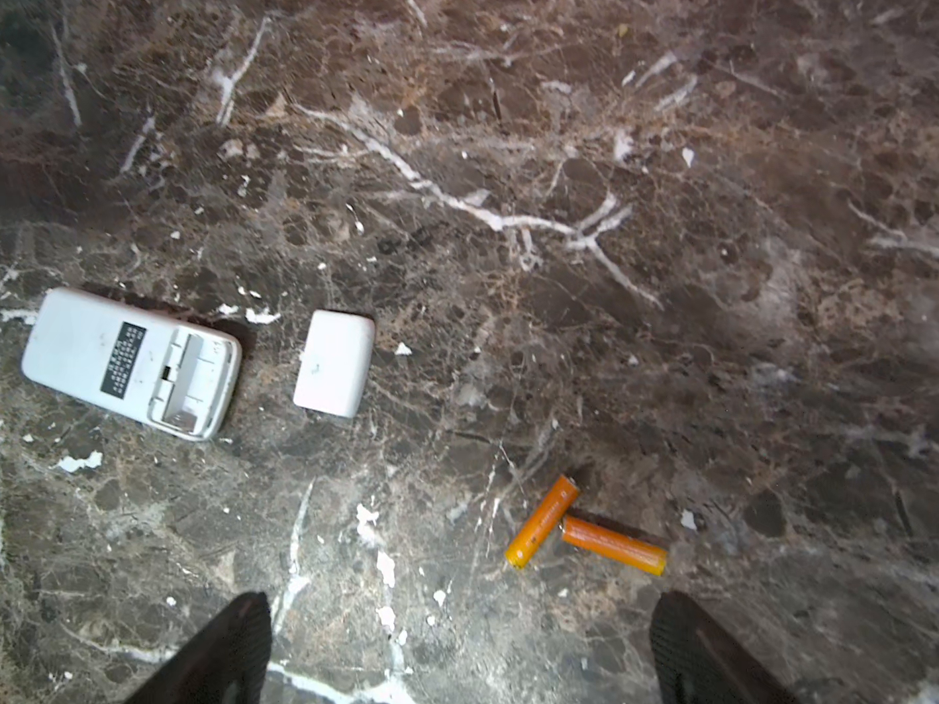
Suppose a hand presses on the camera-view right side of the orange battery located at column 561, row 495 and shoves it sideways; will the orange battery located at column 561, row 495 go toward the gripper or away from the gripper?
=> Toward the gripper.
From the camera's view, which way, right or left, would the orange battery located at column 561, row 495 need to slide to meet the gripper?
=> Left.
